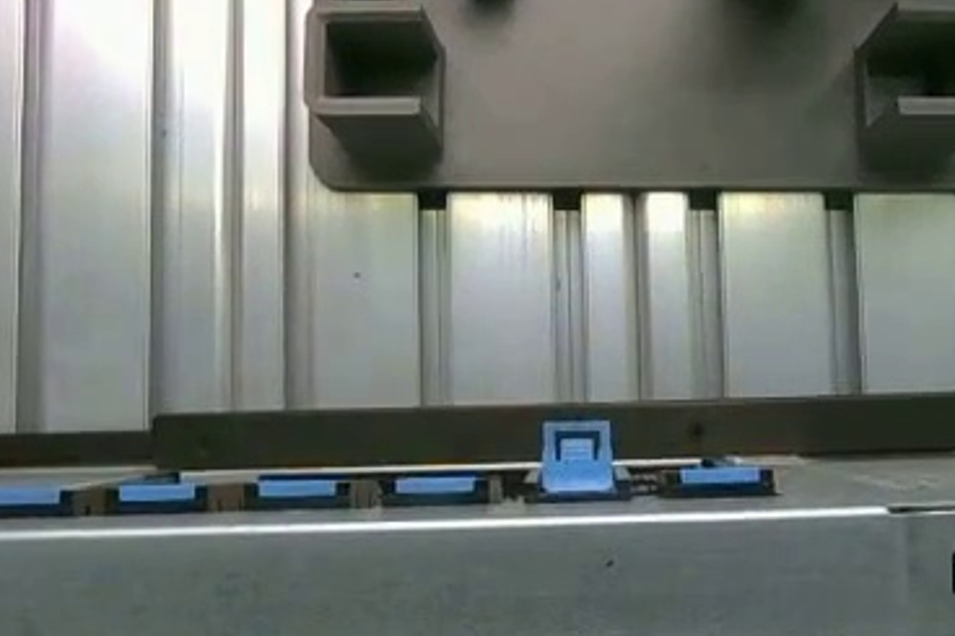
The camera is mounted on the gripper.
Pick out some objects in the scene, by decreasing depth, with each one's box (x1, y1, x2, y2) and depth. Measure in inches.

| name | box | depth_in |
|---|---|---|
| blue plastic latch | [540, 421, 618, 498] | 6.5 |
| blue plastic latch | [394, 475, 483, 501] | 6.0 |
| blue plastic latch | [117, 483, 202, 506] | 6.0 |
| blue plastic latch | [257, 478, 343, 501] | 5.9 |
| blue plastic latch | [677, 465, 768, 488] | 5.9 |

